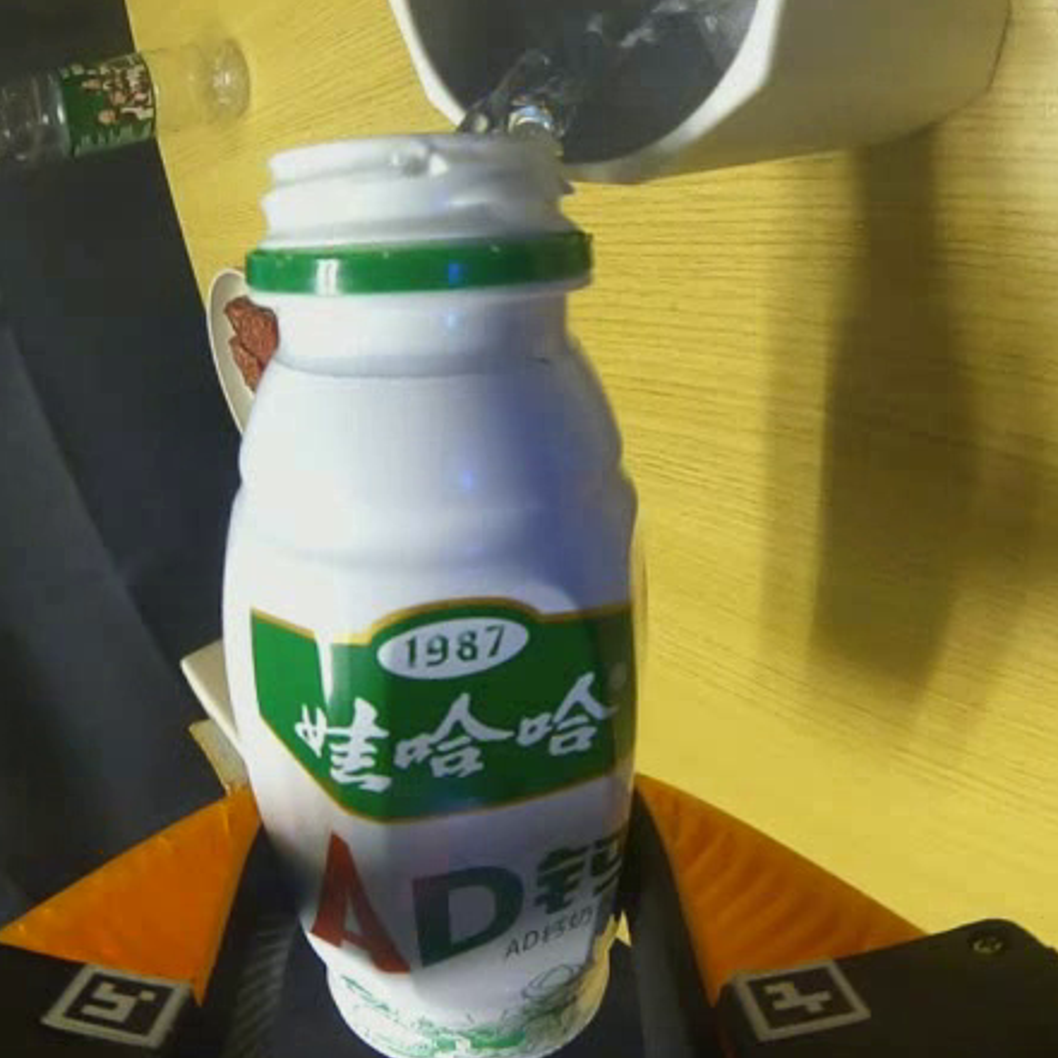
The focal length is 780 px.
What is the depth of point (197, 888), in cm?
9.4
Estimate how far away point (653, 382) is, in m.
0.26
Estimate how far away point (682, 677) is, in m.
0.31
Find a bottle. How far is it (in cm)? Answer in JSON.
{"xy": [433, 567], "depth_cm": 8.1}
